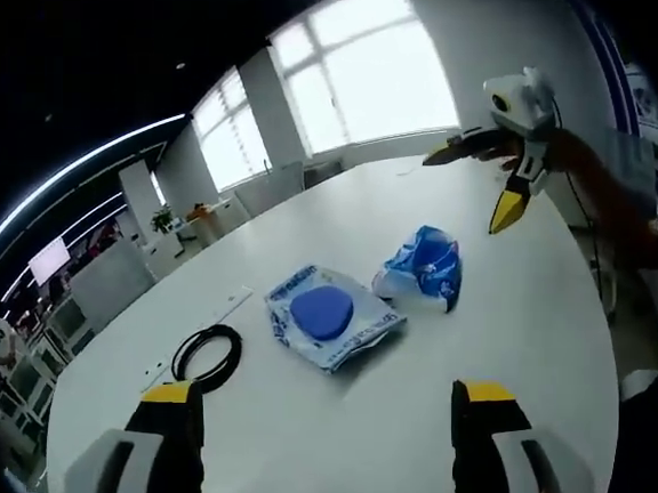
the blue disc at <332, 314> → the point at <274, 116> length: 121.6 inches
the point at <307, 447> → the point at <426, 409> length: 4.3 inches
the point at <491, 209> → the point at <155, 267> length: 125.7 inches
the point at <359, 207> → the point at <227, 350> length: 22.1 inches
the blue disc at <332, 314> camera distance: 11.6 inches
